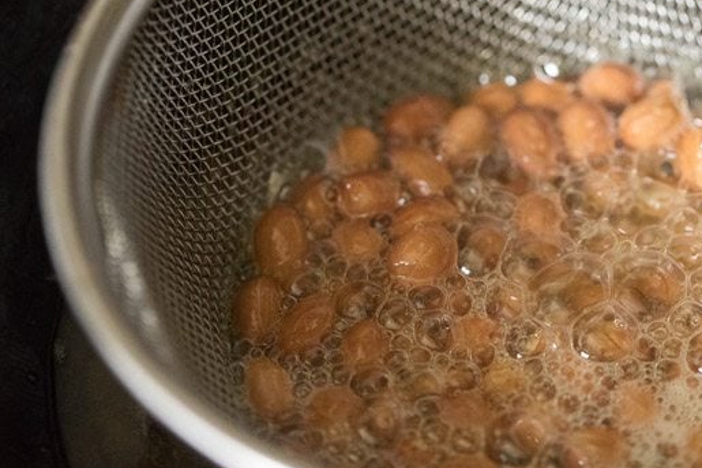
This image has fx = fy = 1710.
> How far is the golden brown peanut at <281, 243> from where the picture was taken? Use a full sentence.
In this image, the depth of the golden brown peanut at <281, 243> is roughly 30.2 cm.
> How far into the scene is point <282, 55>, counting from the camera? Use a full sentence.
The camera sees point <282, 55> at a depth of 31.7 cm.
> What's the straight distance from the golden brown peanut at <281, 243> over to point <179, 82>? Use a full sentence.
Measured point to point, the golden brown peanut at <281, 243> and point <179, 82> are 3.4 cm apart.
